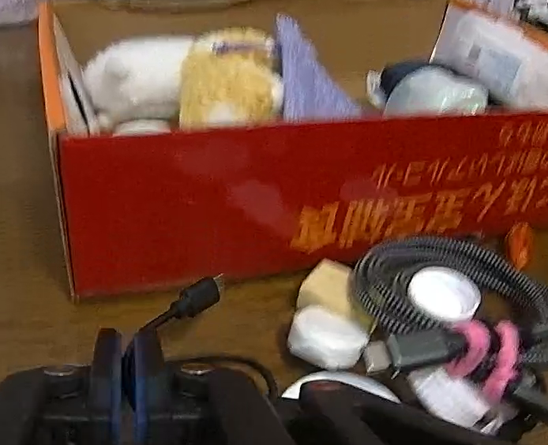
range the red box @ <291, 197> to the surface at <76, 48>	23.1 cm
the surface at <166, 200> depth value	20.0 cm
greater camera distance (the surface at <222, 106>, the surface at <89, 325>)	The surface at <222, 106>
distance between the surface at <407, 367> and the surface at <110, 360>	8.5 cm
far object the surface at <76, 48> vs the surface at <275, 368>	The surface at <76, 48>
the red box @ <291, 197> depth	21.8 cm
